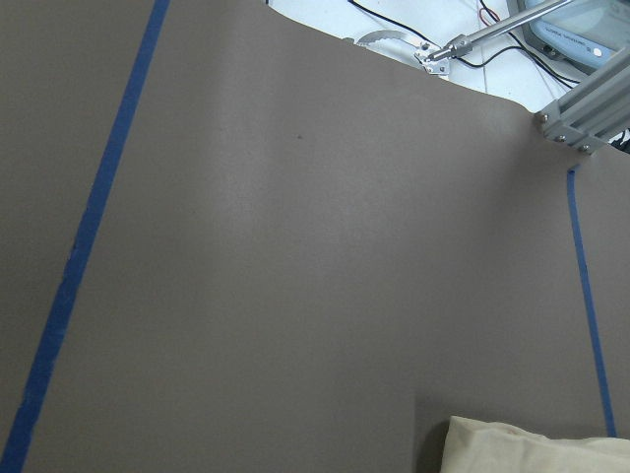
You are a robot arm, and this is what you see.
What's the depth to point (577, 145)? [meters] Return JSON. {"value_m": 0.459}
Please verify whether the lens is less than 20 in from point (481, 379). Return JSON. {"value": true}
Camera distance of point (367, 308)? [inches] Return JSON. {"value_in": 12.4}
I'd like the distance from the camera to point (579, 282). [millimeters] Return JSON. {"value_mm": 401}
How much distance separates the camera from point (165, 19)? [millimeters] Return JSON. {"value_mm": 339}
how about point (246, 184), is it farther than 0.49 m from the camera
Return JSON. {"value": false}
